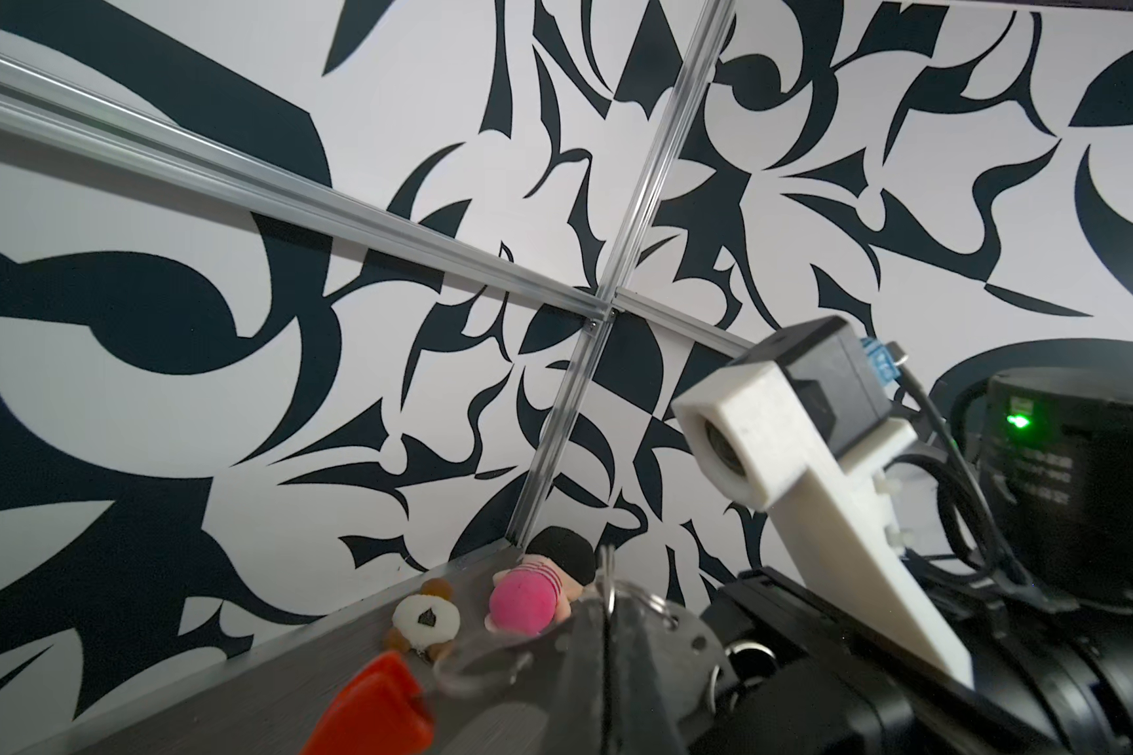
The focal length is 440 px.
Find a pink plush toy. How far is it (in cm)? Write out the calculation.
Pixel: (533, 593)
Edge pixels: (496, 630), (587, 542)
Size in pixels = √((587 − 496)² + (630 − 542)²) = 127 px
Physical size ≈ 17.0 cm
Depth = focal length × physical size ÷ size in pixels = 440 × 17.0 ÷ 127 = 58.9 cm
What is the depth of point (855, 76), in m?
0.621
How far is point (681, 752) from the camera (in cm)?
6.0
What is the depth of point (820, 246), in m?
0.634
